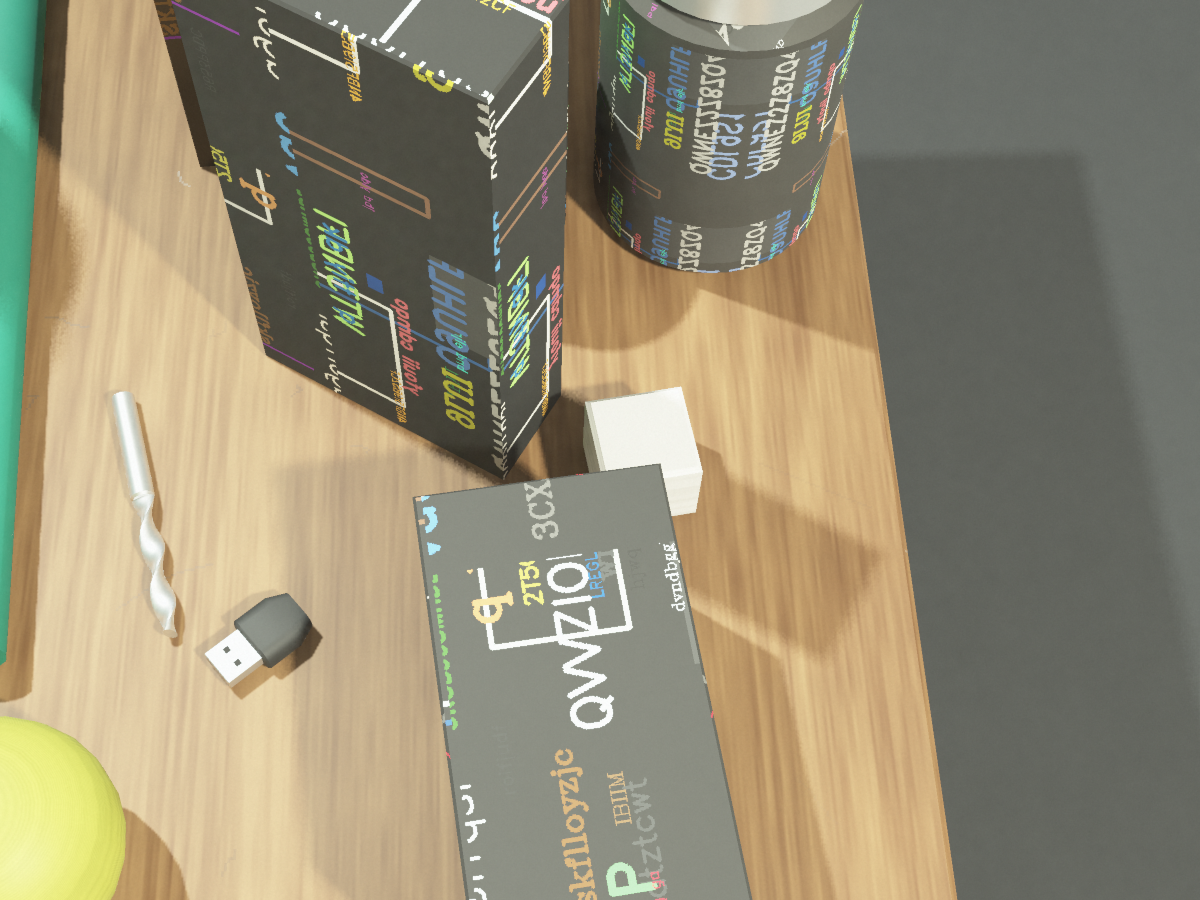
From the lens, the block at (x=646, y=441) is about 20.2 inches away.
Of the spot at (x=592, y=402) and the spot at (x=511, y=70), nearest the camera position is the spot at (x=511, y=70).
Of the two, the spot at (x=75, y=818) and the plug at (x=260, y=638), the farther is the plug at (x=260, y=638).
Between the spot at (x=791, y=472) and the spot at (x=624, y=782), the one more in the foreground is the spot at (x=624, y=782).
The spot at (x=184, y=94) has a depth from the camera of 22.0 inches.
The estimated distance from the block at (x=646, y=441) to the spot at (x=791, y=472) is 2.2 inches.
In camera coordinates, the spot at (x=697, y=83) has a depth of 19.3 inches.
